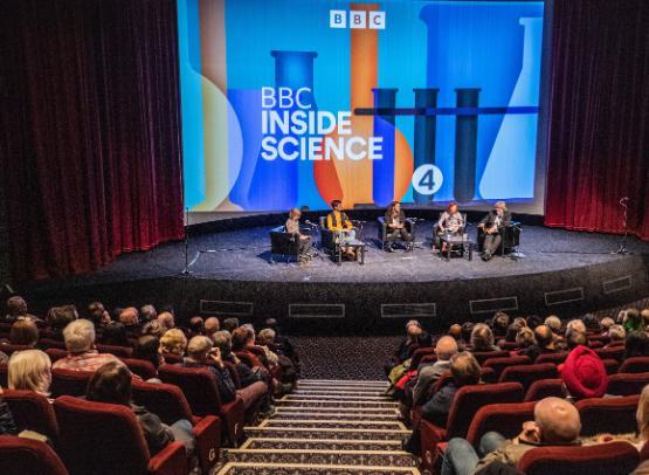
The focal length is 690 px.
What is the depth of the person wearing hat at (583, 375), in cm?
376.0
